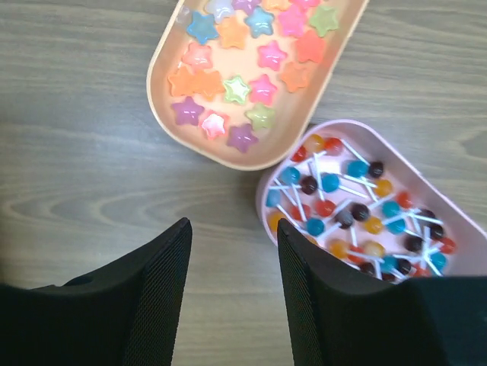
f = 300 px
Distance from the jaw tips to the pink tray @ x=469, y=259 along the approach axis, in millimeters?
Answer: ~39 mm
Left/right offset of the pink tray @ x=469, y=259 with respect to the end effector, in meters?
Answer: Right: 0.208 m
